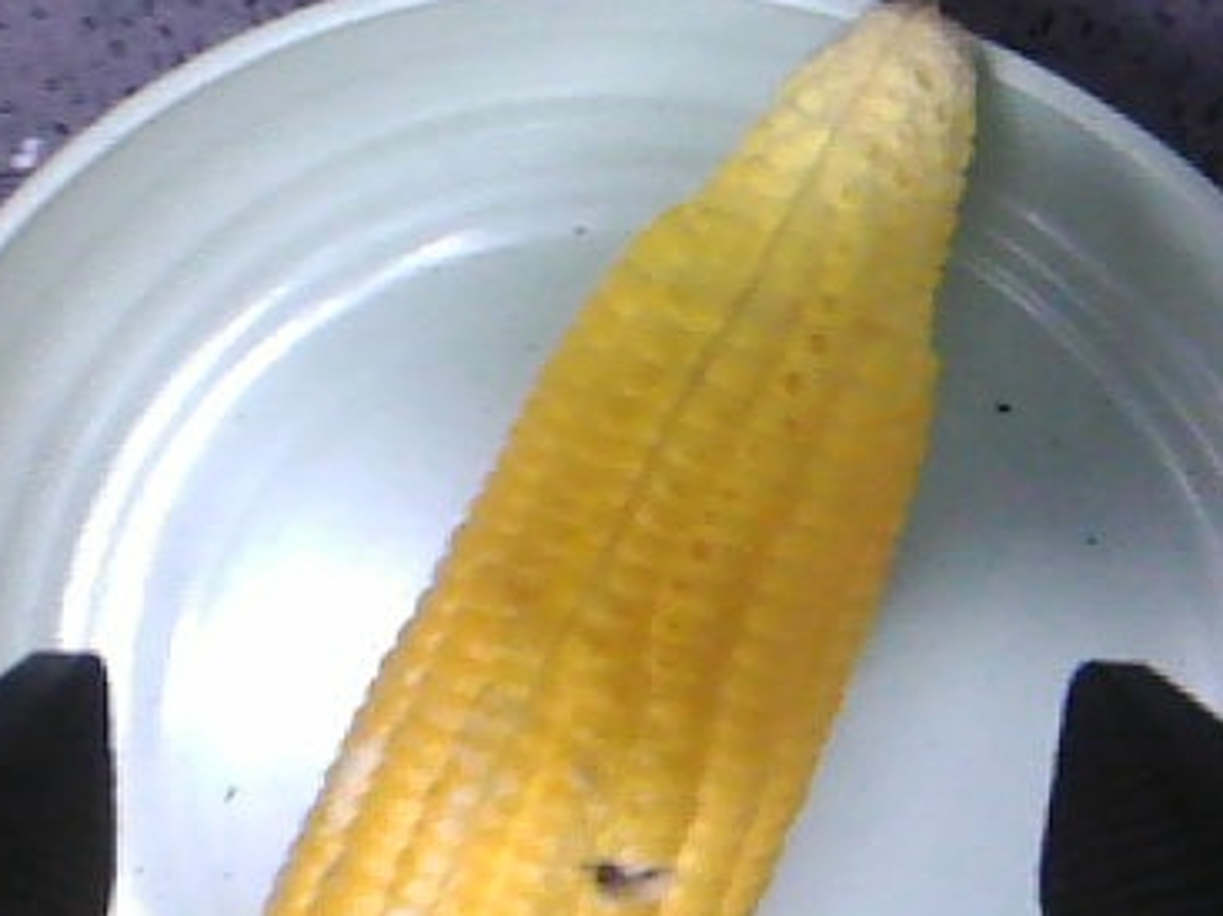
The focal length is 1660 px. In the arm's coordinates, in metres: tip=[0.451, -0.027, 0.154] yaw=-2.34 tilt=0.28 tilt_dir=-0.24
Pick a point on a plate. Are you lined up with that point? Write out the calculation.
Plate: at (198, 386)
Going straight down, the gripper lands at: (650, 629)
Offset right in the image ≈ -0.060 m
Offset up in the image ≈ 0.016 m
Image right, in the arm's axes = (cos(yaw), sin(yaw)) = (cos(-2.34), sin(-2.34)) = (-0.696, -0.718)
Image up, in the arm's axes = (-sin(yaw), cos(yaw)) = (0.718, -0.696)
Move = offset right · image right + offset up · image up = -0.060 · (-0.696, -0.718) + 0.016 · (0.718, -0.696) = (0.053, 0.032) m
Goal = tip + move = (0.451, -0.027) + (0.053, 0.032) = (0.504, 0.005) m
Length of the move = √(0.053² + 0.032²) = 0.062 m
Lined up (within 0.02 m)? 0.062 ≥ 0.02, so no
